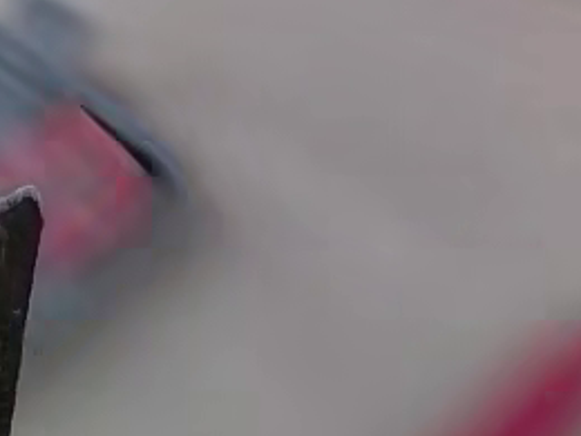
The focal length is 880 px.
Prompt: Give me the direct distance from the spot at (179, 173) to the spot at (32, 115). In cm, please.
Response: 5.9 centimetres.

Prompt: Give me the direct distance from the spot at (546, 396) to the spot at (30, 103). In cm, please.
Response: 19.8 centimetres.

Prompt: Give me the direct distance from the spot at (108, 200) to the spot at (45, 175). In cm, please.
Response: 2.2 centimetres.

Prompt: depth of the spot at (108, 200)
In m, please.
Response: 0.285 metres.

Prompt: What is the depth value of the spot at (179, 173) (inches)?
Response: 11.8 inches.

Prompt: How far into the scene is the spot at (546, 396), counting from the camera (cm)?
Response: 24.8 centimetres.

